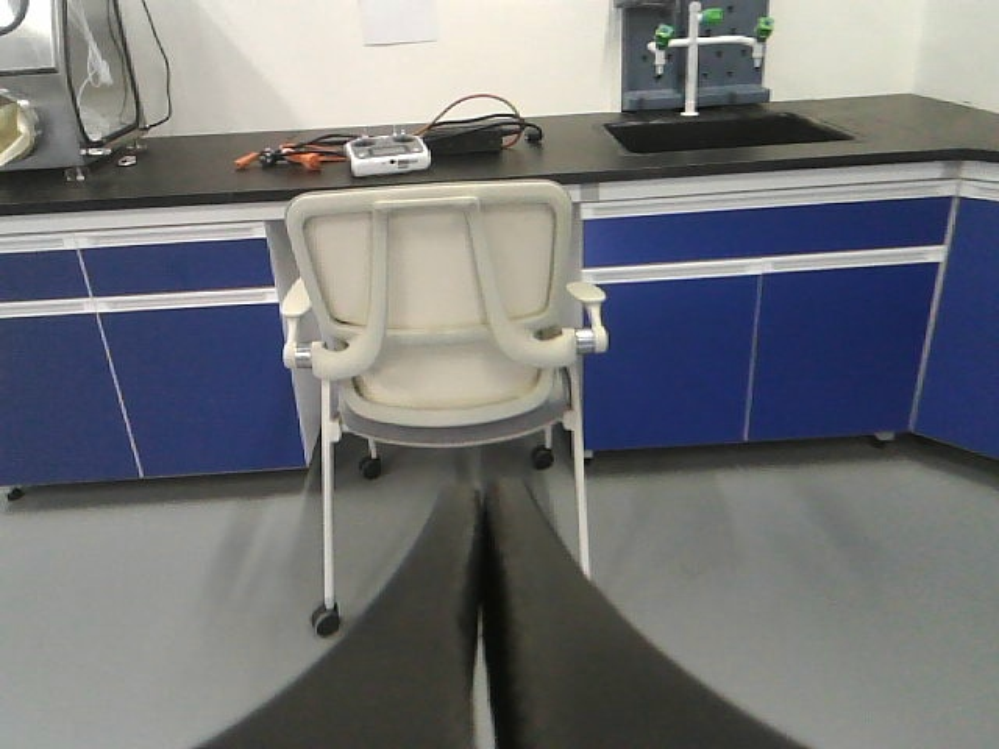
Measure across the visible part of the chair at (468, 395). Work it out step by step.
Physical size: about 49.1 cm
Edge pixels: (320, 412), (581, 383)
Size in pixels = sqrt((581 - 320)^2 + (412 - 383)^2) = 263 px
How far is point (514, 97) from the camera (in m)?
2.175
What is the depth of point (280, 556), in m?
1.660
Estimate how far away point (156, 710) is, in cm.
131.2
